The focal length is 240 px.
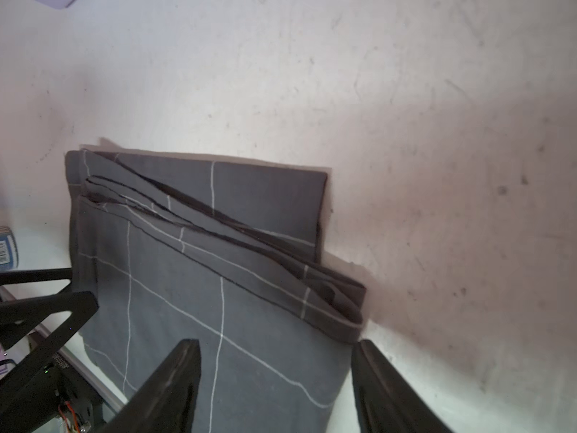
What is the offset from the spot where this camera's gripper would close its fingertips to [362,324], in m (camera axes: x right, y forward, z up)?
(0.036, 0.018, 0.004)

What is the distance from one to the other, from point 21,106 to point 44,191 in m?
0.095

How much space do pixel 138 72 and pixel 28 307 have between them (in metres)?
0.160

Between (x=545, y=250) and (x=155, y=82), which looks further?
(x=155, y=82)

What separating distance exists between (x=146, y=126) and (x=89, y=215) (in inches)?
3.83

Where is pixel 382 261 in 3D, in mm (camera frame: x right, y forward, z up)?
(41, 107, -18)

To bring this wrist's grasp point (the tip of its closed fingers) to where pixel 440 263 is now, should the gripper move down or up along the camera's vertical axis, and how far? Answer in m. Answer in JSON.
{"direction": "up", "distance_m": 0.033}

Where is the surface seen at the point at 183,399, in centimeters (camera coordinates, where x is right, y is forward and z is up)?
(-3.6, 8.0, -5.7)

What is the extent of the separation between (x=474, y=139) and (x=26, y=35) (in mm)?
395

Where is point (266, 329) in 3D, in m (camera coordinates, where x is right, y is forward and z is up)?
(-0.012, 0.132, -0.057)

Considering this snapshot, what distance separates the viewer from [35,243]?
30.2 cm

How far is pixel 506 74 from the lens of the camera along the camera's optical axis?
81 mm

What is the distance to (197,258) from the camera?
14.8cm

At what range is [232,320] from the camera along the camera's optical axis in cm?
14.3

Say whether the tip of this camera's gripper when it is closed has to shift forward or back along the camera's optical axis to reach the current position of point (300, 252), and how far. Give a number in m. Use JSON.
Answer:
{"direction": "forward", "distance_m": 0.027}

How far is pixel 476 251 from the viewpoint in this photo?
91mm

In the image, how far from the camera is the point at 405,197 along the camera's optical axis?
0.099 meters

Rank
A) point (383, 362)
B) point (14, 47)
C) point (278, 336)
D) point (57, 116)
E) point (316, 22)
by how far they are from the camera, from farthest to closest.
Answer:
point (14, 47) → point (57, 116) → point (278, 336) → point (316, 22) → point (383, 362)

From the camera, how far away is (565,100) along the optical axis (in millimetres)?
76

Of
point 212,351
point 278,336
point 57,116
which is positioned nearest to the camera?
point 278,336

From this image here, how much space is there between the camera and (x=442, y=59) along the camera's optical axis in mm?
88

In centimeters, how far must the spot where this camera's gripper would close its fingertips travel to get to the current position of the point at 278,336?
3.6

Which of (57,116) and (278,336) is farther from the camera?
(57,116)

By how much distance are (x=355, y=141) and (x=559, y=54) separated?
0.206 ft

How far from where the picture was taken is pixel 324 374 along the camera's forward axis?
12.1 cm

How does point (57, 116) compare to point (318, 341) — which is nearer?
point (318, 341)

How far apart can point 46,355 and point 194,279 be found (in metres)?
0.110
